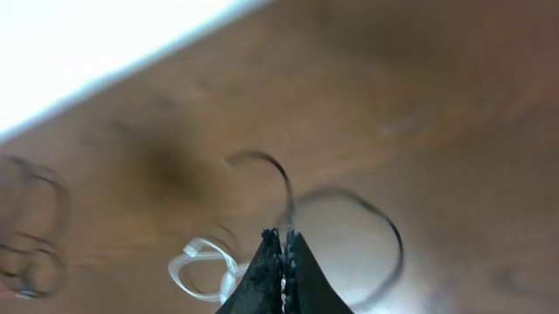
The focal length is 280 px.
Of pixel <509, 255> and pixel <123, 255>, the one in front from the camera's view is pixel <509, 255>.
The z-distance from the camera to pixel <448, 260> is 383 mm.
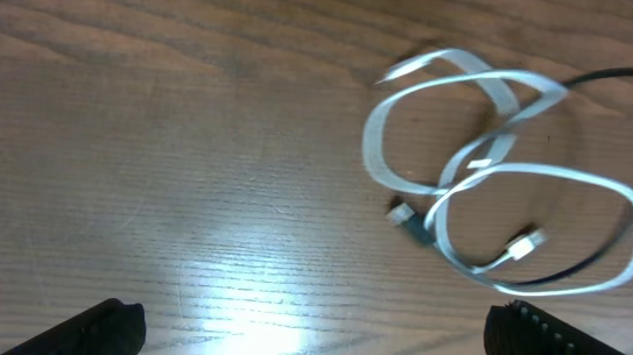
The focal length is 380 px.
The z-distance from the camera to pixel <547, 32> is 255 mm.
